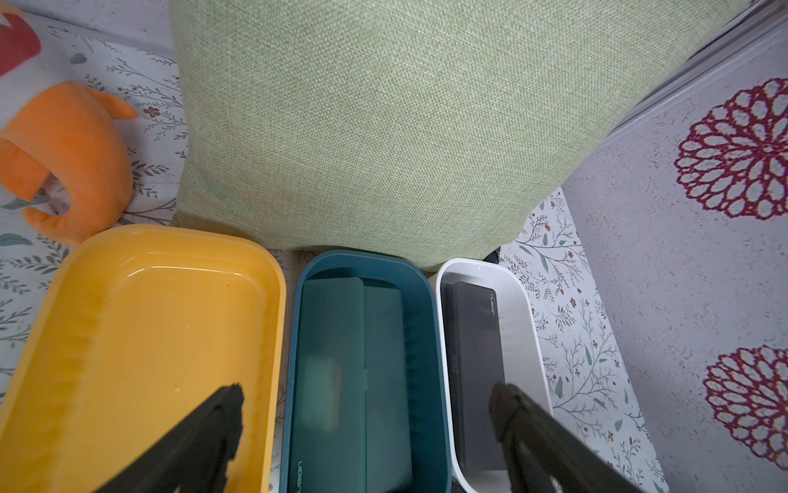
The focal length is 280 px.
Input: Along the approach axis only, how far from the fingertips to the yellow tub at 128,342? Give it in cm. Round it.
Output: ~12 cm
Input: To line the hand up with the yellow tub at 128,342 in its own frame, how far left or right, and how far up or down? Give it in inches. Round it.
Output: 9 in to the left and 4 in down
